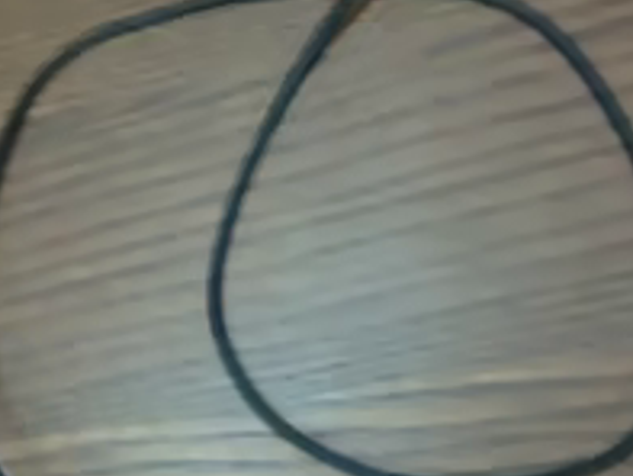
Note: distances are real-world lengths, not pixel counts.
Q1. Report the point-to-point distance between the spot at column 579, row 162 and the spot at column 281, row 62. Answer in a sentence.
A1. A straight line from the spot at column 579, row 162 to the spot at column 281, row 62 would be 10.7 cm long.

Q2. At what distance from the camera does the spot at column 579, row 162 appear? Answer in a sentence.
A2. Seen from the camera, the spot at column 579, row 162 lies at a depth of 37.8 cm.

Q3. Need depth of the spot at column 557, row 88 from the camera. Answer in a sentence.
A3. The camera depth at the spot at column 557, row 88 is 38.4 cm.

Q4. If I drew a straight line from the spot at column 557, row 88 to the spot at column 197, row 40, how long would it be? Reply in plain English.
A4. Straight-line distance, the spot at column 557, row 88 to the spot at column 197, row 40: 12.6 cm.

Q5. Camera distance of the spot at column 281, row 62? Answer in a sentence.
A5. The spot at column 281, row 62 is at a depth of 38.9 cm.

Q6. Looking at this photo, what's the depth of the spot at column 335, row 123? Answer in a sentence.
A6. The spot at column 335, row 123 is at a depth of 38.3 cm.

